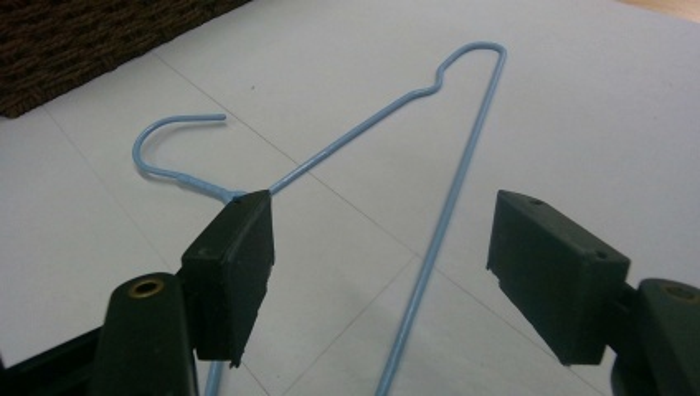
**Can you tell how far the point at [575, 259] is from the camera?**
6.9 centimeters.

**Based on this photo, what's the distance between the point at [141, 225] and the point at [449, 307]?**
17.3 centimeters.

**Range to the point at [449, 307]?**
16.5 centimeters.

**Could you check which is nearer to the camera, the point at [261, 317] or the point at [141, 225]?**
The point at [261, 317].

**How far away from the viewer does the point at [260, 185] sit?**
21.5 centimeters.

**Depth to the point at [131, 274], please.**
18.6 centimeters.

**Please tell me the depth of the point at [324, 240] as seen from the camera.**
19.1 centimeters.

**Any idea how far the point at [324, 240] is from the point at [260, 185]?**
5.6 centimeters.

